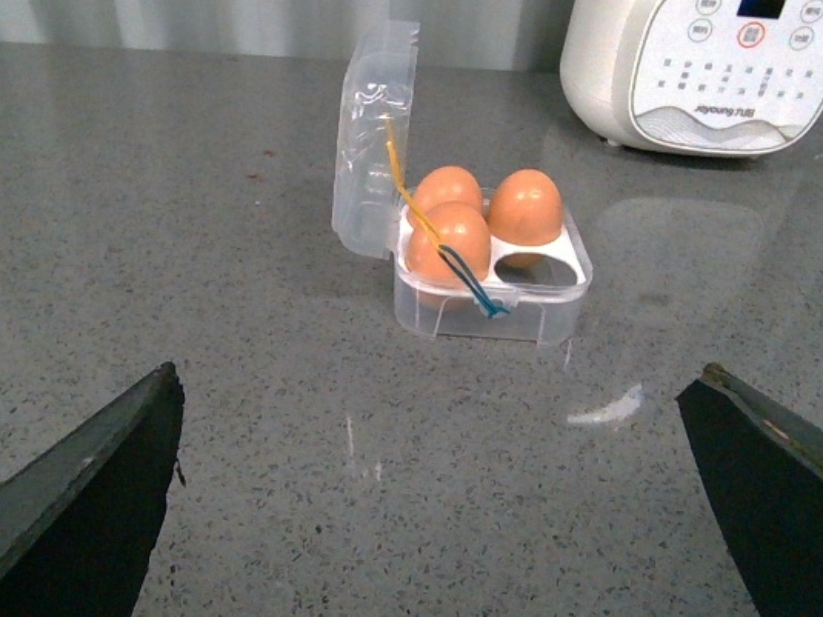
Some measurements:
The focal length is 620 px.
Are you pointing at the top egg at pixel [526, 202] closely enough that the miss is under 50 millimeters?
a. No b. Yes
a. No
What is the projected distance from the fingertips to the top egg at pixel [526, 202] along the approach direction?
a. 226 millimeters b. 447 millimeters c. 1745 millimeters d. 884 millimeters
a. 226 millimeters
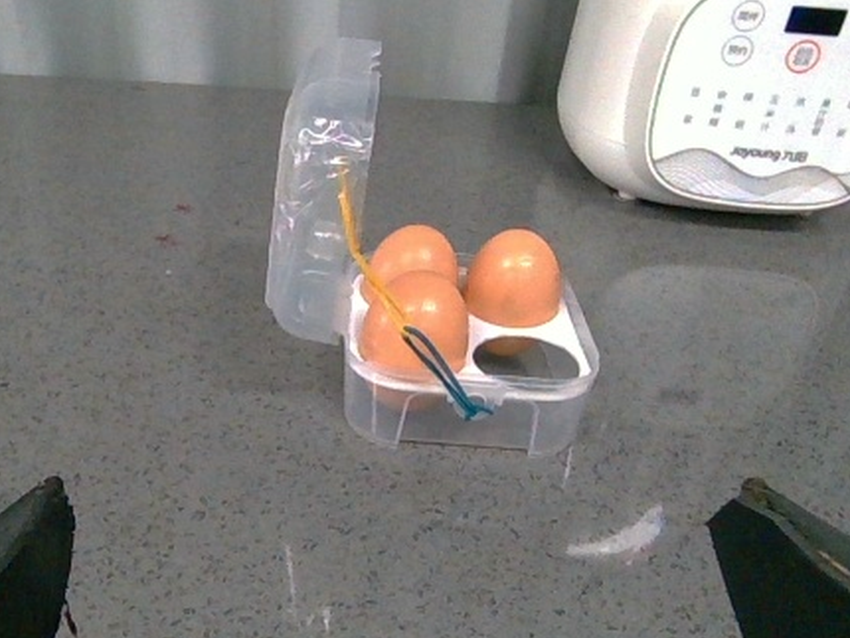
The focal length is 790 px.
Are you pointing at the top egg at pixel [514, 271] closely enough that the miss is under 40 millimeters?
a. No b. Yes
a. No
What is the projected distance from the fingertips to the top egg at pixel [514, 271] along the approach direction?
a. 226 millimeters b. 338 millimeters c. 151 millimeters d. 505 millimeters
a. 226 millimeters
